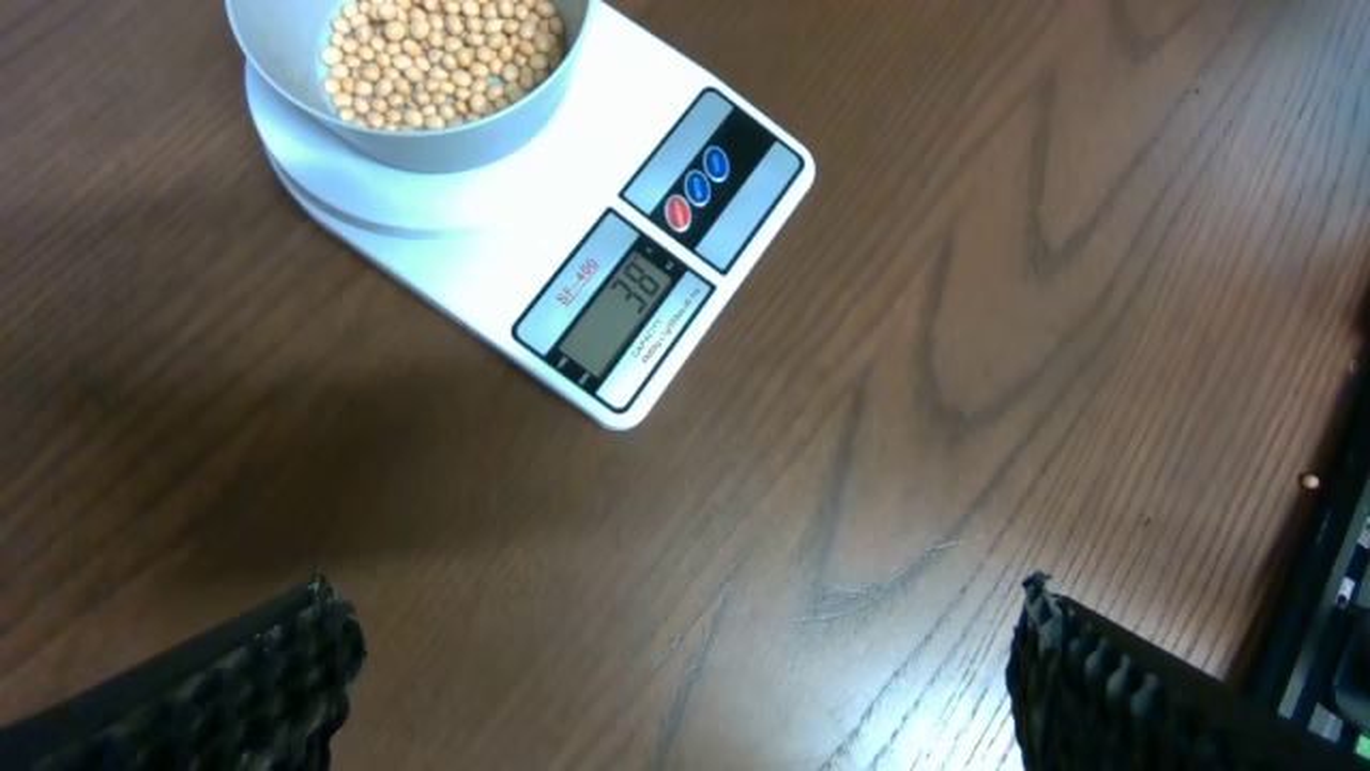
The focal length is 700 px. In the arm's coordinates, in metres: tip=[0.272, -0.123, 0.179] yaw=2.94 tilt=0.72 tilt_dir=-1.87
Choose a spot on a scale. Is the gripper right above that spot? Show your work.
Scale: pixel (583, 247)
Where the gripper would land: (647, 592)
Offset right in the picture ~ -0.030 m
Offset up in the picture ~ 0.134 m
Picture right, in the arm's axes = (cos(yaw), sin(yaw)) = (cos(2.94), sin(2.94)) = (-0.980, 0.200)
Picture up, in the arm's axes = (-sin(yaw), cos(yaw)) = (-0.200, -0.980)
Move = offset right * picture right + offset up * picture up = -0.030 * (-0.980, 0.200) + 0.134 * (-0.200, -0.980) = (0.003, -0.137) m
Goal = tip + move = (0.272, -0.123) + (0.003, -0.137) = (0.275, -0.260) m
Distance to move = sqrt(0.003**2 + (-0.137)**2) = 0.137 m
Lined up (within 0.02 m)? 0.137 >= 0.02, so no
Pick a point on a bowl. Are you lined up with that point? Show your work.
Bowl: pixel (292, 41)
Where the gripper would land: (647, 592)
Offset right in the picture ~ -0.132 m
Offset up in the picture ~ 0.184 m
Picture right, in the arm's axes = (cos(yaw), sin(yaw)) = (cos(2.94), sin(2.94)) = (-0.980, 0.200)
Picture up, in the arm's axes = (-sin(yaw), cos(yaw)) = (-0.200, -0.980)
Move = offset right * picture right + offset up * picture up = -0.132 * (-0.980, 0.200) + 0.184 * (-0.200, -0.980) = (0.093, -0.207) m
Goal = tip + move = (0.272, -0.123) + (0.093, -0.207) = (0.365, -0.330) m
Distance to move = sqrt(0.093**2 + (-0.207)**2) = 0.227 m
Lined up (within 0.02 m)? 0.227 >= 0.02, so no
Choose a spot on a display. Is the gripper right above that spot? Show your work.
Display: pixel (638, 285)
Where the gripper would land: (647, 592)
Offset right in the picture ~ -0.007 m
Offset up in the picture ~ 0.120 m
Picture right, in the arm's axes = (cos(yaw), sin(yaw)) = (cos(2.94), sin(2.94)) = (-0.980, 0.200)
Picture up, in the arm's axes = (-sin(yaw), cos(yaw)) = (-0.200, -0.980)
Move = offset right * picture right + offset up * picture up = -0.007 * (-0.980, 0.200) + 0.120 * (-0.200, -0.980) = (-0.017, -0.119) m
Goal = tip + move = (0.272, -0.123) + (-0.017, -0.119) = (0.255, -0.242) m
Distance to move = sqrt((-0.017)**2 + (-0.119)**2) = 0.120 m
Lined up (within 0.02 m)? 0.120 >= 0.02, so no
